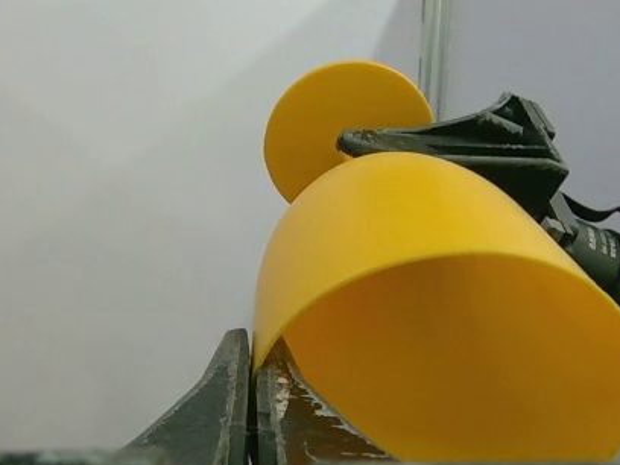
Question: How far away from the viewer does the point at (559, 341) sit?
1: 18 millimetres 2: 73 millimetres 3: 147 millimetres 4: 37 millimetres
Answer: 3

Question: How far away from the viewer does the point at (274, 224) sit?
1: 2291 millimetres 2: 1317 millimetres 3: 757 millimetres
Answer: 3

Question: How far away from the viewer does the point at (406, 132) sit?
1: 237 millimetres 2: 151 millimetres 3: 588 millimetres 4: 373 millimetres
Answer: 1

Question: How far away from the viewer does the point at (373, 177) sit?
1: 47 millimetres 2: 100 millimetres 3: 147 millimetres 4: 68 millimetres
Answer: 3

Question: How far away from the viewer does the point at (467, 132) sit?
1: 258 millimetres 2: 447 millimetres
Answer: 1

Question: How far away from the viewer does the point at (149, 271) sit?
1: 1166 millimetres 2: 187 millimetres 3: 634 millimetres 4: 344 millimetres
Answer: 3

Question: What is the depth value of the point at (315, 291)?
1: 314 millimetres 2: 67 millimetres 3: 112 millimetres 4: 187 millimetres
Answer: 3

